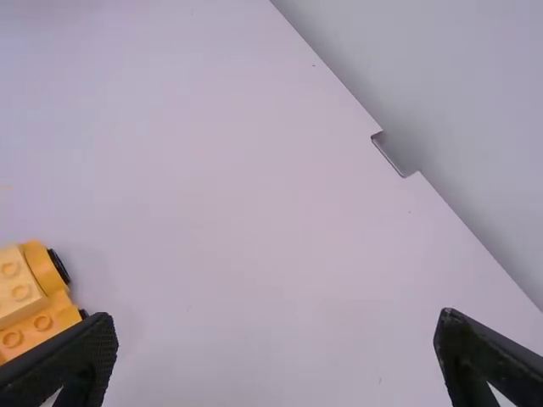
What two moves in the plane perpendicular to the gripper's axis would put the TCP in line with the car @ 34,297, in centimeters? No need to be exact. left 14 cm, then down 6 cm
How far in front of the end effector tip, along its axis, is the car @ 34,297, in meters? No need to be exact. ~0.08 m
